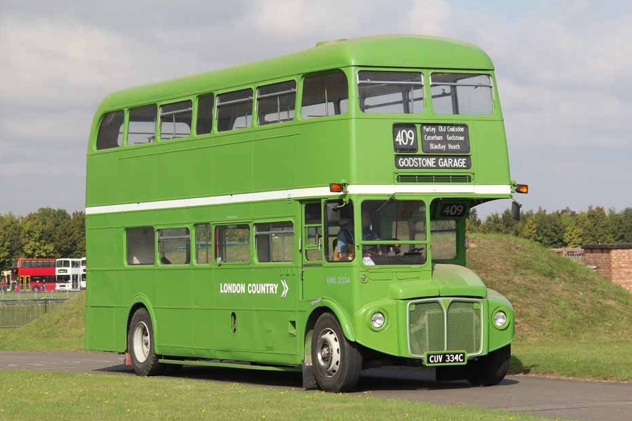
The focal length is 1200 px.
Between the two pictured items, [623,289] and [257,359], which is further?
[623,289]

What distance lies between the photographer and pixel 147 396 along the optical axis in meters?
16.1

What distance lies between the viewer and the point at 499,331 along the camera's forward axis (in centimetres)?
1735

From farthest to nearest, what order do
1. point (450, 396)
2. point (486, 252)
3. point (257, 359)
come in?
point (486, 252) → point (257, 359) → point (450, 396)

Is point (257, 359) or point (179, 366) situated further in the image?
point (179, 366)

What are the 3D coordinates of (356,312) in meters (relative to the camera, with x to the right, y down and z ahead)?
(0.56, 1.42, 16.69)

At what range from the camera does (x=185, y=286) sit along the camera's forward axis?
69.6ft

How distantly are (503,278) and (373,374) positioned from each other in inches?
443

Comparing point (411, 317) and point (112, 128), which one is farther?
point (112, 128)

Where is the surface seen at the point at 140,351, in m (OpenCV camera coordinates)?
(-3.28, 2.64, 22.47)

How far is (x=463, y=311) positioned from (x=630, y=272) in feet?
70.9

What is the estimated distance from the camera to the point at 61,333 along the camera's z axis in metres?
39.8

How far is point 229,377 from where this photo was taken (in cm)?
2164

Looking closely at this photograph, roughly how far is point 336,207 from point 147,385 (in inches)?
159

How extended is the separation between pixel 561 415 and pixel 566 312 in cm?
1700

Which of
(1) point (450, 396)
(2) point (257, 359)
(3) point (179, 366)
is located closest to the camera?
(1) point (450, 396)

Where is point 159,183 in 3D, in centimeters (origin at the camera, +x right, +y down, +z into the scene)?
(-281, -48, 2160)

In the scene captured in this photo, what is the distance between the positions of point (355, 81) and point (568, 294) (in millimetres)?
16432

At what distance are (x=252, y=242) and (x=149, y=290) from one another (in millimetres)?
3635

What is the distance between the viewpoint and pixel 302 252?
18.1 metres

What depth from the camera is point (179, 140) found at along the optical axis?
829 inches

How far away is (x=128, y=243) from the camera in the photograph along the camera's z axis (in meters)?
22.8

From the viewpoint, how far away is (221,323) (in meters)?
20.3
